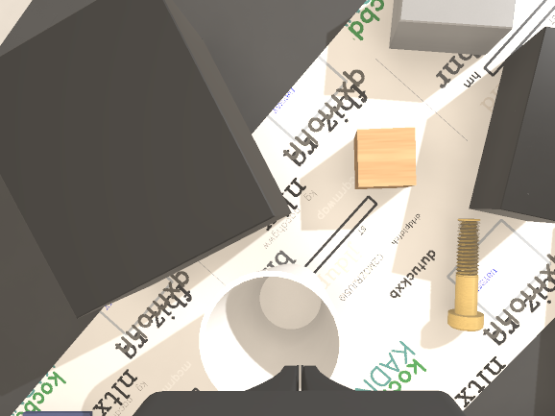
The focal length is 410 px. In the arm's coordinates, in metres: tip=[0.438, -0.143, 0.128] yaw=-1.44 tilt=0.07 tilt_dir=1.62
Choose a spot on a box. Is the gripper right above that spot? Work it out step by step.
Box: at (127, 150)
Where the gripper would land: (315, 290)
Error right in the picture ≈ -0.098 m
Error up in the picture ≈ 0.095 m
Picture right, in the arm's axes = (cos(yaw), sin(yaw)) = (cos(-1.44), sin(-1.44)) = (0.130, -0.991)
Picture up, in the arm's axes = (-sin(yaw), cos(yaw)) = (0.991, 0.130)
Move = error right × picture right + error up × picture up = -0.098 × (0.130, -0.991) + 0.095 × (0.991, 0.130) = (0.081, 0.109) m
New position = tip + move = (0.438, -0.143) + (0.081, 0.109) = (0.519, -0.034) m
Distance to move = √(0.081² + 0.109²) = 0.136 m
Lined up (within 0.02 m)? 0.136 ≥ 0.02, so no
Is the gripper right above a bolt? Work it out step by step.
Bolt: at (467, 281)
Where the gripper would land: (315, 290)
Error right in the picture ≈ 0.108 m
Error up in the picture ≈ 0.012 m
Picture right, in the arm's axes = (cos(yaw), sin(yaw)) = (cos(-1.44), sin(-1.44)) = (0.130, -0.991)
Picture up, in the arm's axes = (-sin(yaw), cos(yaw)) = (0.991, 0.130)
Move = error right × picture right + error up × picture up = 0.108 × (0.130, -0.991) + 0.012 × (0.991, 0.130) = (0.026, -0.105) m
New position = tip + move = (0.438, -0.143) + (0.026, -0.105) = (0.464, -0.248) m
Distance to move = √(0.026² + (-0.105)²) = 0.108 m
Lined up (within 0.02 m)? 0.108 ≥ 0.02, so no
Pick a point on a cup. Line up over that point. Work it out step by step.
Cup: at (270, 329)
Where the gripper would land: (315, 290)
Error right in the picture ≈ -0.033 m
Error up in the picture ≈ -0.027 m
Picture right, in the arm's axes = (cos(yaw), sin(yaw)) = (cos(-1.44), sin(-1.44)) = (0.130, -0.991)
Picture up, in the arm's axes = (-sin(yaw), cos(yaw)) = (0.991, 0.130)
Move = error right × picture right + error up × picture up = -0.033 × (0.130, -0.991) + (-0.027) × (0.991, 0.130) = (-0.031, 0.029) m
New position = tip + move = (0.438, -0.143) + (-0.031, 0.029) = (0.407, -0.114) m
Distance to move = √((-0.031)² + 0.029²) = 0.042 m
Lined up already (within 0.02 m)? 0.042 ≥ 0.02, so no
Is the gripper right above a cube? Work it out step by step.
Cube: at (385, 158)
Where the gripper would land: (315, 290)
Error right in the picture ≈ 0.048 m
Error up in the picture ≈ 0.097 m
Picture right, in the arm's axes = (cos(yaw), sin(yaw)) = (cos(-1.44), sin(-1.44)) = (0.130, -0.991)
Picture up, in the arm's axes = (-sin(yaw), cos(yaw)) = (0.991, 0.130)
Move = error right × picture right + error up × picture up = 0.048 × (0.130, -0.991) + 0.097 × (0.991, 0.130) = (0.102, -0.035) m
New position = tip + move = (0.438, -0.143) + (0.102, -0.035) = (0.540, -0.178) m
Distance to move = √(0.102² + (-0.035)²) = 0.108 m
Lined up (within 0.02 m)? 0.108 ≥ 0.02, so no
